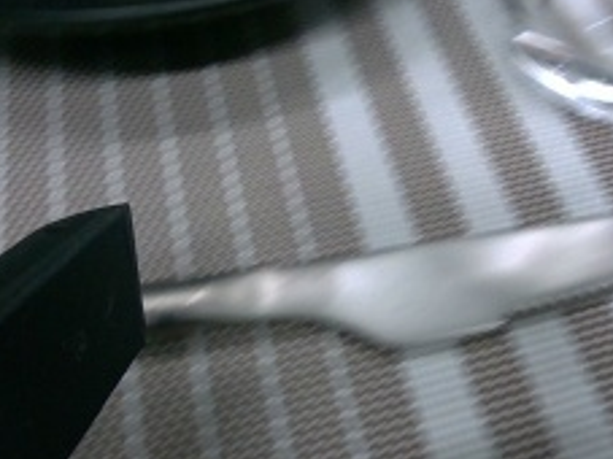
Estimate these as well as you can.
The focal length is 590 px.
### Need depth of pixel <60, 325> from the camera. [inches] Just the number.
2.8

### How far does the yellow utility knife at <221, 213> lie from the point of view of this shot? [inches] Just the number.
not in this picture

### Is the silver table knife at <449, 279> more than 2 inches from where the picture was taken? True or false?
true

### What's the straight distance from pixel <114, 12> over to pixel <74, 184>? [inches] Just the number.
1.6

